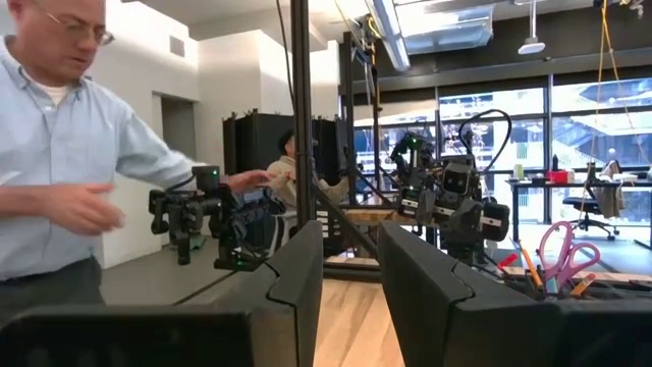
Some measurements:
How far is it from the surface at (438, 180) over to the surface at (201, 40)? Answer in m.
5.005

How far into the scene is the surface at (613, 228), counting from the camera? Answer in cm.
386.7

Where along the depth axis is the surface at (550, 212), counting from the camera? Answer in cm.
418.1

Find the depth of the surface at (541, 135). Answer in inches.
167.7

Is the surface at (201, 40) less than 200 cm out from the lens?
no

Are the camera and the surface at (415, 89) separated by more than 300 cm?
yes

